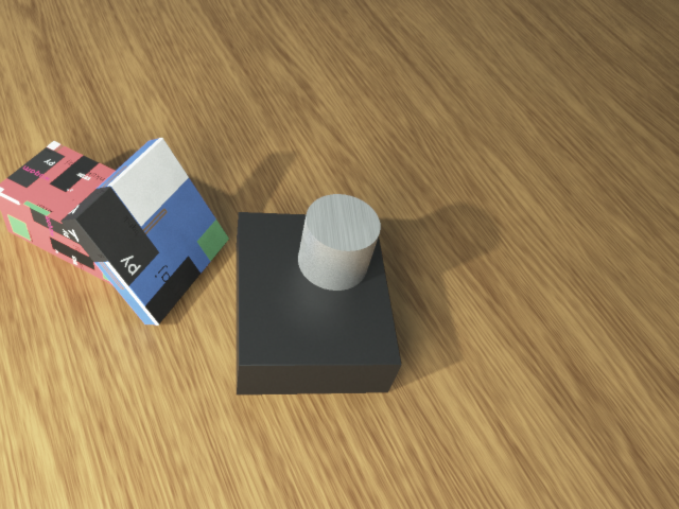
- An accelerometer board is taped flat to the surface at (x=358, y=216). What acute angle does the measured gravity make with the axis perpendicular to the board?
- 0°
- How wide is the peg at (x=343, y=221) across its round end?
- 4 centimetres
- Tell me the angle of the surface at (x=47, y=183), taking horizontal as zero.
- 0°
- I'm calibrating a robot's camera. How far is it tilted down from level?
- 50°
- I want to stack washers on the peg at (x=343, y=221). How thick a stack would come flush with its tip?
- 4 centimetres
